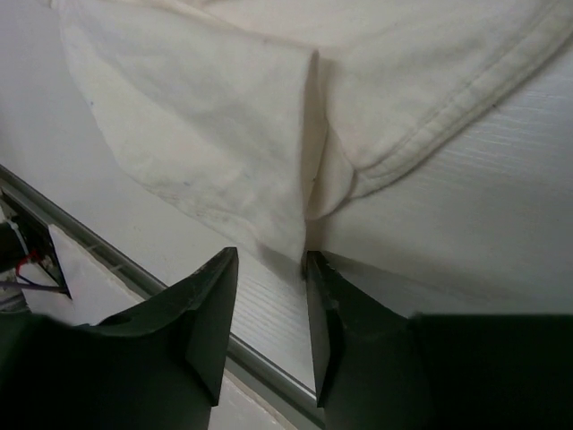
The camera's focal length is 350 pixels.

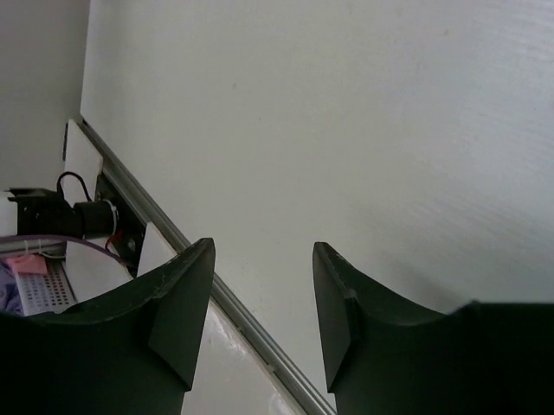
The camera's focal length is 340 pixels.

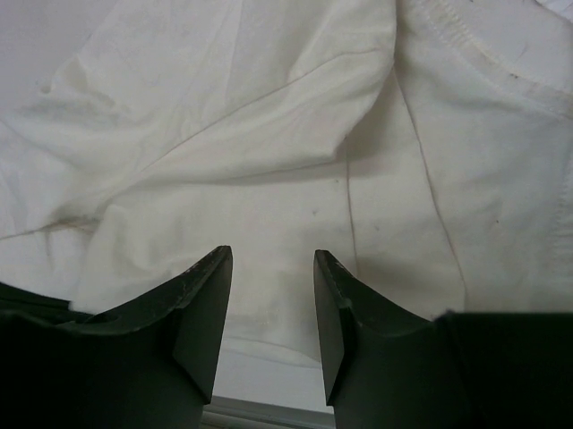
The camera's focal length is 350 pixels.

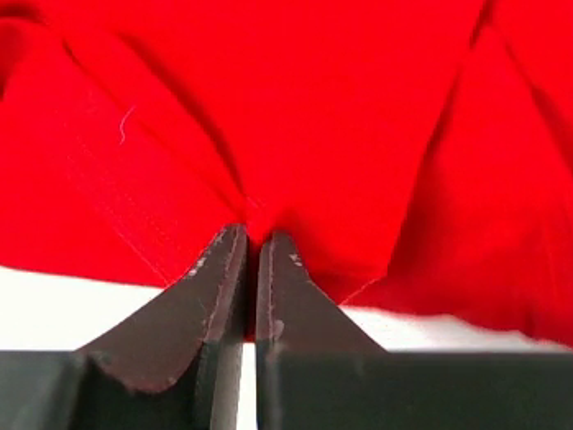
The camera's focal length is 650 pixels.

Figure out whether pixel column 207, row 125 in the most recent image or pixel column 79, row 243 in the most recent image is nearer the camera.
I'd say pixel column 207, row 125 in the most recent image.
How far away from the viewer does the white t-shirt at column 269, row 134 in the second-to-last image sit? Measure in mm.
Maybe 187 millimetres.
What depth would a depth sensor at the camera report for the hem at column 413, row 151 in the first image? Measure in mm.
That's 105 millimetres.
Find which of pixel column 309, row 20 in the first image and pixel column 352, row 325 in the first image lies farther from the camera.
pixel column 309, row 20 in the first image
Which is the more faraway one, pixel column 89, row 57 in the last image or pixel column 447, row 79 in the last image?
Looks like pixel column 89, row 57 in the last image.
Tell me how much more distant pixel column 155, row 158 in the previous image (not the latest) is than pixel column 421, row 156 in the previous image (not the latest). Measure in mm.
Pixel column 155, row 158 in the previous image (not the latest) is 96 millimetres farther back.
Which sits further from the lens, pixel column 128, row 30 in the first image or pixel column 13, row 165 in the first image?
Looks like pixel column 13, row 165 in the first image.
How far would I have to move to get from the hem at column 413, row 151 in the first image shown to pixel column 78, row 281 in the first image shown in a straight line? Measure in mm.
roughly 415 millimetres
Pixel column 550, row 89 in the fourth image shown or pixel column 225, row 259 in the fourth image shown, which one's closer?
Pixel column 225, row 259 in the fourth image shown is closer.
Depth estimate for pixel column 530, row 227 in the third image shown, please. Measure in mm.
It's about 134 millimetres away.
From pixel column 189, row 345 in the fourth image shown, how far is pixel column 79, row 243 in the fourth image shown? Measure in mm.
Looks like 195 millimetres.
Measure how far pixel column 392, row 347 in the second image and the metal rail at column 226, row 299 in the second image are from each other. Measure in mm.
Just about 359 millimetres.
